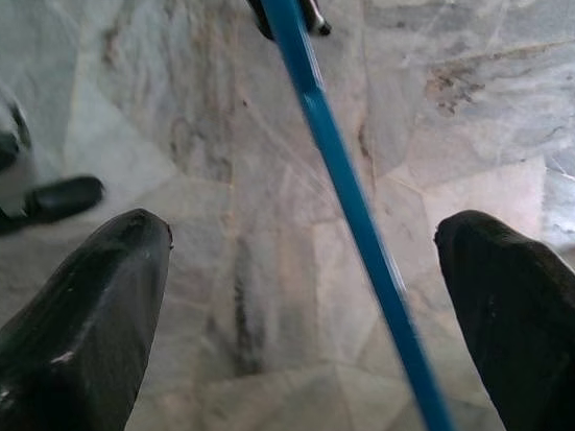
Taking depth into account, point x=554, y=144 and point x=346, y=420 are 88.5 cm apart.
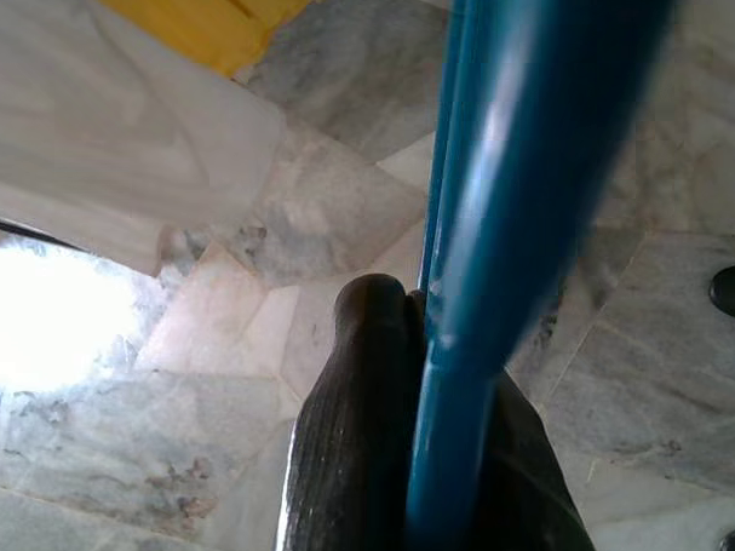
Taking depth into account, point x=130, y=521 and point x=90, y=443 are 20.9 cm apart.
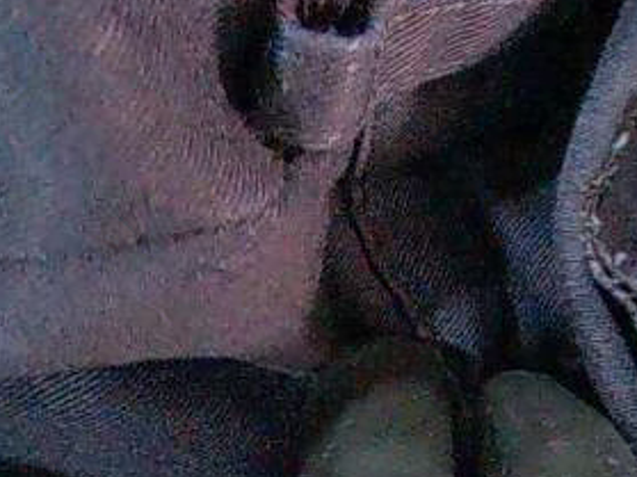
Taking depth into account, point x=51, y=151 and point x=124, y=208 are 0.6 cm apart.
